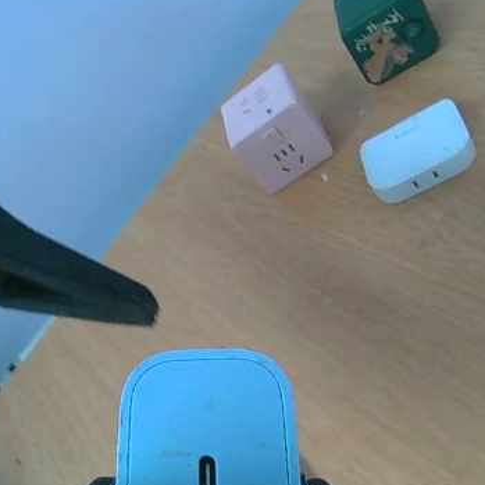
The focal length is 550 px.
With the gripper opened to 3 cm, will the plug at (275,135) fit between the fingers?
no
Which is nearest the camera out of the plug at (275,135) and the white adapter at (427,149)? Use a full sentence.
Measured from the camera, the closer of the plug at (275,135) and the white adapter at (427,149) is the white adapter.
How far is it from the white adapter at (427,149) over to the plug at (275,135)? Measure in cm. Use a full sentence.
The actual distance between the white adapter at (427,149) and the plug at (275,135) is close to 10.7 cm.
